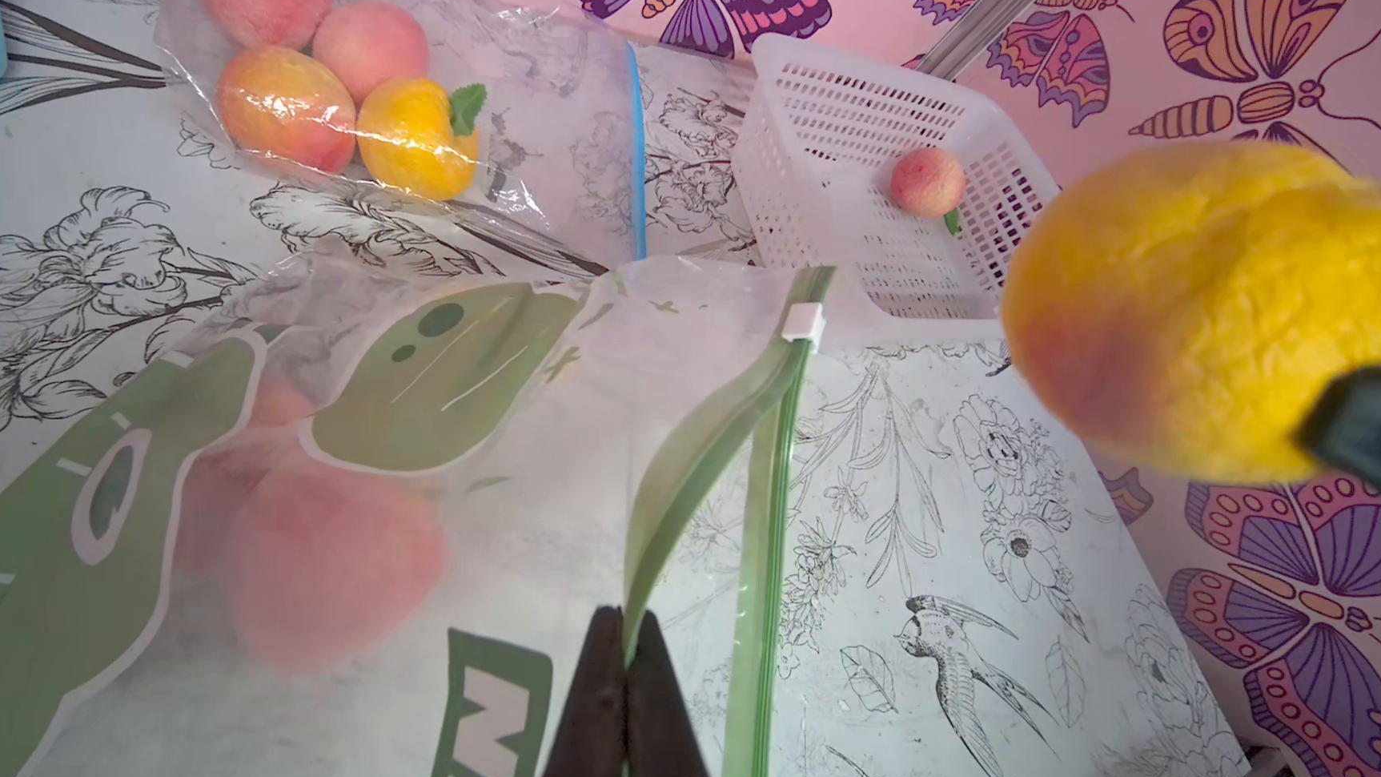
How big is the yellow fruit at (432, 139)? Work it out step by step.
Actual size: about 6.7 cm
Edge pixels: (359, 139), (476, 139)
Size in pixels = 476 - 359 = 117 px
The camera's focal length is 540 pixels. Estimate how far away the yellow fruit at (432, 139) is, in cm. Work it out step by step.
Depth = focal length * actual size / size in pixels = 540 * 6.7 / 117 = 30.9 cm
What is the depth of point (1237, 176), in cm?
10.9
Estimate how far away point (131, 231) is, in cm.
29.3
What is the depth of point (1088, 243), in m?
0.121
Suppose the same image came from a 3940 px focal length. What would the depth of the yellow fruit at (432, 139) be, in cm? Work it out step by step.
Depth = focal length * actual size / size in pixels = 3940 * 6.7 / 117 = 225.6 cm
